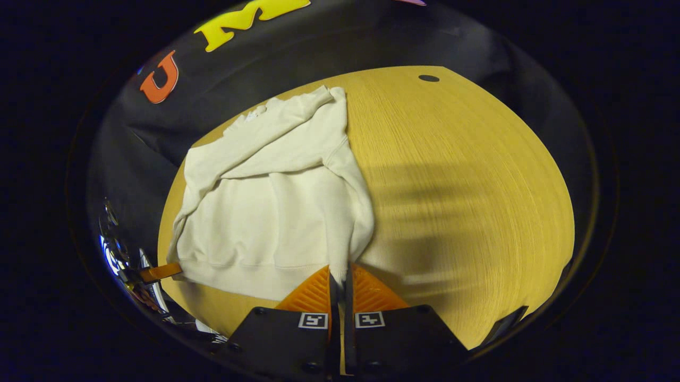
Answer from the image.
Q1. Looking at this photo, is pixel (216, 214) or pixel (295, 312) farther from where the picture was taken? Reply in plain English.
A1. Pixel (216, 214) lies farther out.

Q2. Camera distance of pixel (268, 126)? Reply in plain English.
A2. Around 27.2 cm.

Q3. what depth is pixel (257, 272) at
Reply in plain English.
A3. It's roughly 15.8 cm from the lens.

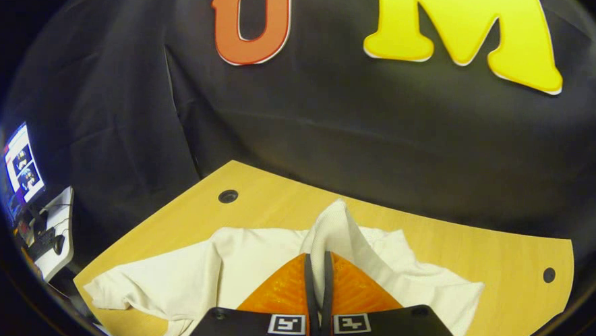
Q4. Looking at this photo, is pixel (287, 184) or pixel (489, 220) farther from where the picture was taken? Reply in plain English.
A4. Pixel (287, 184) lies farther out.

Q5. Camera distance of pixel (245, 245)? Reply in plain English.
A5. Around 40.4 cm.

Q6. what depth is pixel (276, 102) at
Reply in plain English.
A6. It's roughly 48.7 cm from the lens.

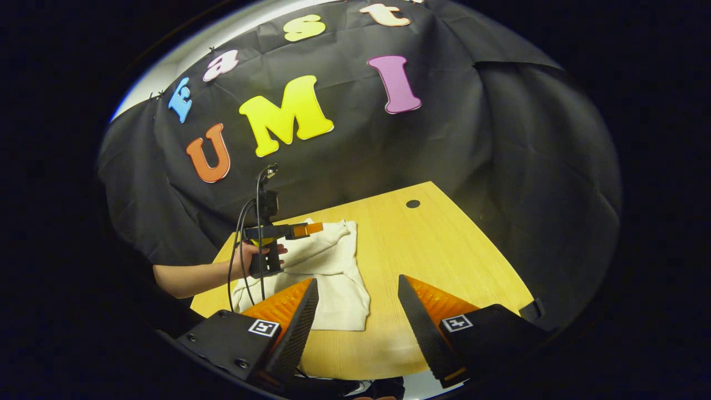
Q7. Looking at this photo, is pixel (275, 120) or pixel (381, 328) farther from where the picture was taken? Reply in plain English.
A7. Pixel (275, 120) lies farther out.

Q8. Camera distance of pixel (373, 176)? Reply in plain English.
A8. Around 73.6 cm.

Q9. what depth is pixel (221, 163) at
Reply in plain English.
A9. It's roughly 67.0 cm from the lens.

